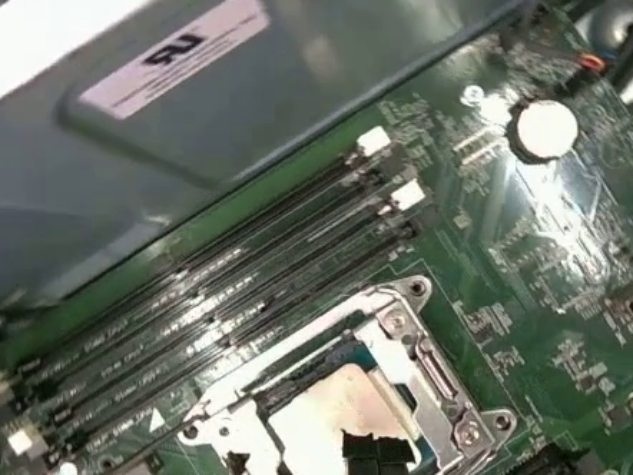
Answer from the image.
**Could you work out the distance between point column 49, row 409 and point column 509, row 457, in inches? Round it.**
6

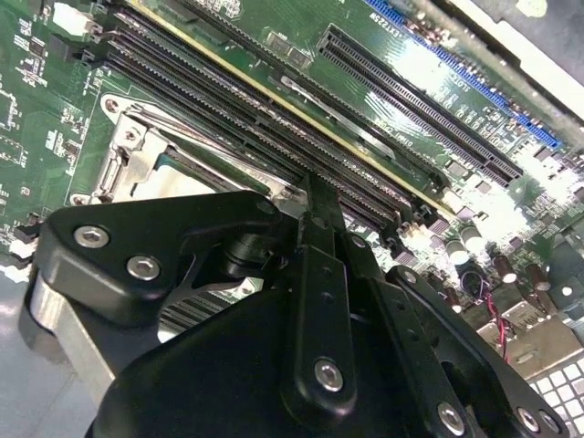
**Could you work out the distance between point column 55, row 324 and point column 204, row 43, in inches? Round it.**
4

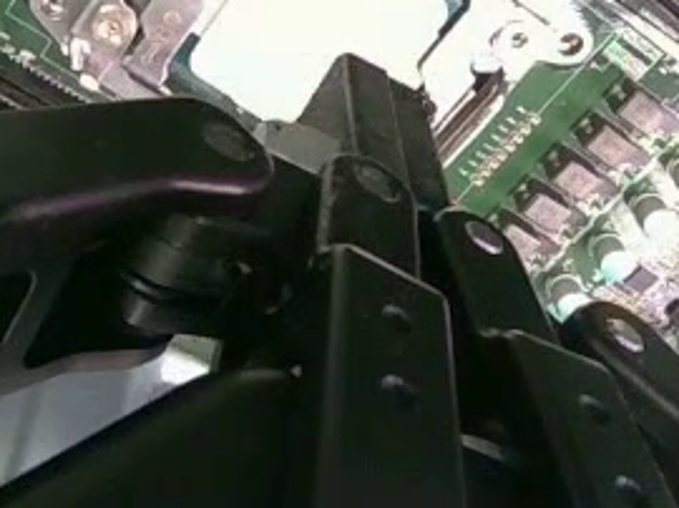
**Could you work out the distance between point column 650, row 106 and point column 235, row 386, in inches? Round it.**
6

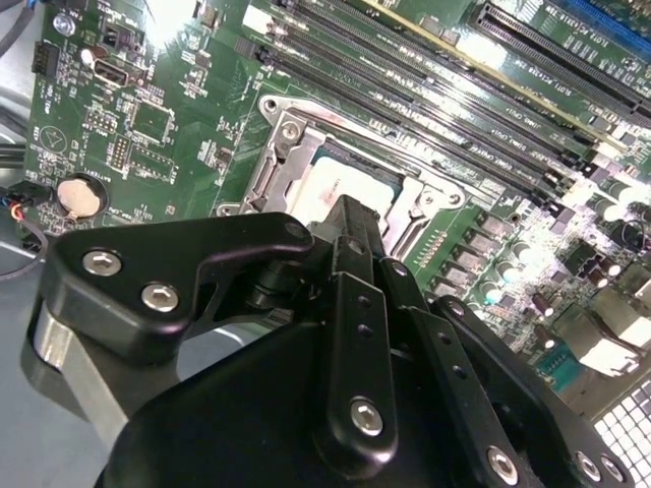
**Could you work out the distance between point column 517, row 263 and point column 71, row 173, in inches? Round it.**
9

